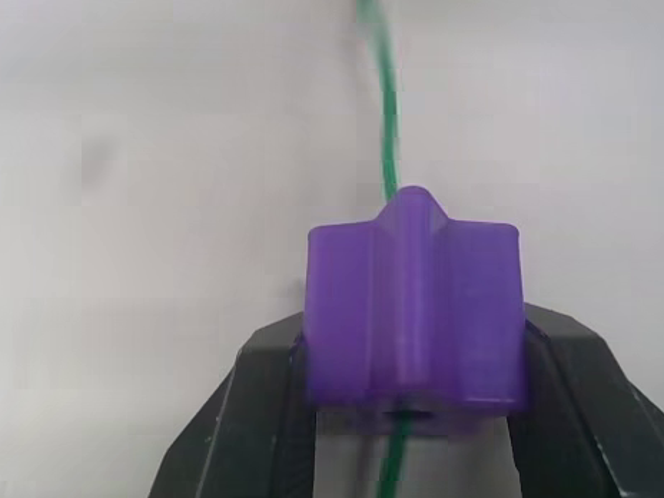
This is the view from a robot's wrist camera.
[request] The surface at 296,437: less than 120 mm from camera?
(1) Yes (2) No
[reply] 1
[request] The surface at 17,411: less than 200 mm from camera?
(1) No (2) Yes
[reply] 2
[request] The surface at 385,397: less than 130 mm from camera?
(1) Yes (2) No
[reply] 1
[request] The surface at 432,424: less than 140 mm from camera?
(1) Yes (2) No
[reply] 1
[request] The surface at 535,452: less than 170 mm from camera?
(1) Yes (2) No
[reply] 1
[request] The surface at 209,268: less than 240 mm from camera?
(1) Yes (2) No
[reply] 1
